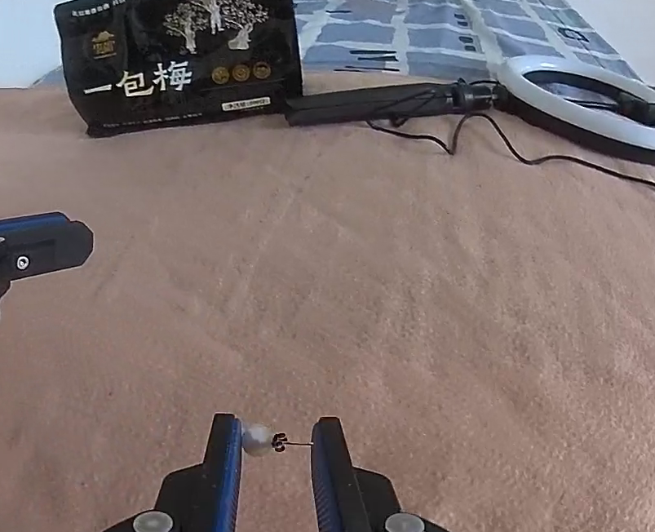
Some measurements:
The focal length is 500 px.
Let me know the depth of the spot at (502, 401). (in m) Answer in JSON.

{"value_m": 0.235}

Please identify which of the spot at (602, 524) and the spot at (74, 410) is nearest the camera. Answer in JSON.

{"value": "spot at (602, 524)"}

What's the distance from my viewpoint to the spot at (600, 298), in m? Answer in JSON.

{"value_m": 0.285}

Work out how far the spot at (502, 401) is from the spot at (498, 29). (in m) Answer in JSON.

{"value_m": 0.771}

Give me the depth of the spot at (586, 350). (in m) Answer in JSON.

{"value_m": 0.255}

Checking: how far is the spot at (294, 243) from my camera right now, in m? Answer in JSON.

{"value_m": 0.330}

